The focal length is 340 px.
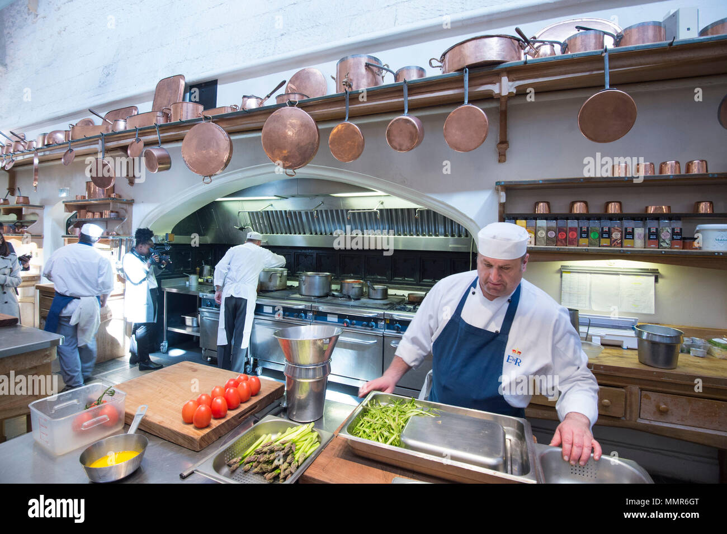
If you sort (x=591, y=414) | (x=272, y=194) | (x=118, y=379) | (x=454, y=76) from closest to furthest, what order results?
(x=591, y=414) < (x=454, y=76) < (x=118, y=379) < (x=272, y=194)

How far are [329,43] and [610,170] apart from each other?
11.2 ft

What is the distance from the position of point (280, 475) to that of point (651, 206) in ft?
11.1

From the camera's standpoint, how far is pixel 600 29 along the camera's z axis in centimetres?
275

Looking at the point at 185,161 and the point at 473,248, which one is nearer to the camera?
the point at 185,161

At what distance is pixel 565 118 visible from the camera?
3094 mm

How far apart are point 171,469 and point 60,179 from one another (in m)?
7.67

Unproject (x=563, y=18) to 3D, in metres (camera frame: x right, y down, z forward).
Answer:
(1.90, -2.35, 3.20)

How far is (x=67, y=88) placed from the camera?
675 cm

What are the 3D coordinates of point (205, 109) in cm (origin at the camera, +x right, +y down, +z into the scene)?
(-231, -231, 494)

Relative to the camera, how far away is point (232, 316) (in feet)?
15.8

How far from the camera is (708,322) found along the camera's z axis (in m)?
2.90

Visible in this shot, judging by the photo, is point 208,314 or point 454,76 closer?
point 454,76

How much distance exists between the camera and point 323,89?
155 inches

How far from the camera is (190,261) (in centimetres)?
658

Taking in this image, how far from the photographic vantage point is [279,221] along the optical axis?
6.30m

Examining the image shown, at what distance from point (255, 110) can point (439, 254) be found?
3087mm

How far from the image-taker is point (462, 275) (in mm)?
2129

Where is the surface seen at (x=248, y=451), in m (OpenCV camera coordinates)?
(-0.49, 0.78, 1.42)

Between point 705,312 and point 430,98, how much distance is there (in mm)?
3025

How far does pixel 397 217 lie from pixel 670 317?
3.44 metres

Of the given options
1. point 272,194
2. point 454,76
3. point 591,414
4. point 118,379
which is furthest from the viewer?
point 272,194
